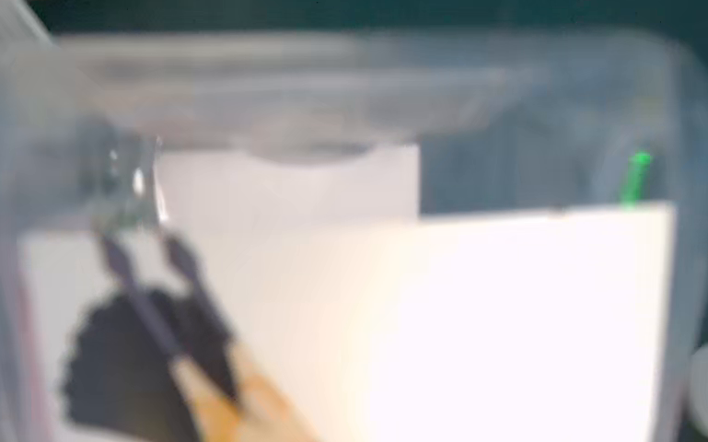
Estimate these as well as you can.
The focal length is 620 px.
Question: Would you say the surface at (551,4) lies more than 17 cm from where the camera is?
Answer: Yes

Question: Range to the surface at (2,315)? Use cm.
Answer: ~5.4 cm

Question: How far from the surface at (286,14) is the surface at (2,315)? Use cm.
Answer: ~25.0 cm

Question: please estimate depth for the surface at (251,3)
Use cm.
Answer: ~28.5 cm

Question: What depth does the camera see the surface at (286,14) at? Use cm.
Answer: ~28.7 cm

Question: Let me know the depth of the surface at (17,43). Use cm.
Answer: ~21.9 cm

